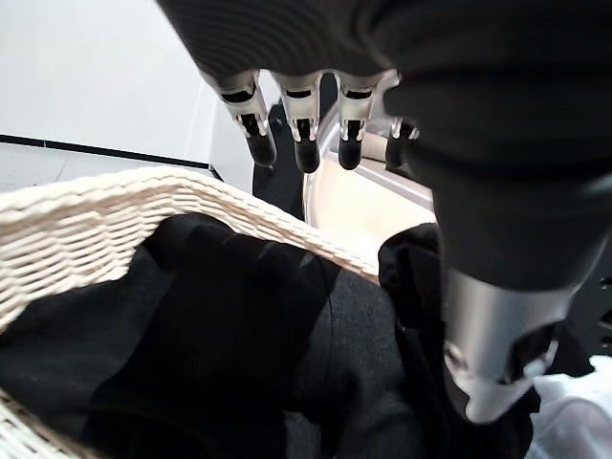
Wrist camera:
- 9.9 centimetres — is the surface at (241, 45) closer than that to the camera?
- Yes.
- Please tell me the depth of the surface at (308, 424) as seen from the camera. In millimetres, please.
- 157 millimetres.
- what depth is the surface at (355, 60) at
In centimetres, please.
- 7.0 centimetres.
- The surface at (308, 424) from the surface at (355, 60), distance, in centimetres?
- 16.2 centimetres.
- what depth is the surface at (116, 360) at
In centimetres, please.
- 18.0 centimetres.
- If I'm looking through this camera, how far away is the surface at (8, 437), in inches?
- 5.2 inches.
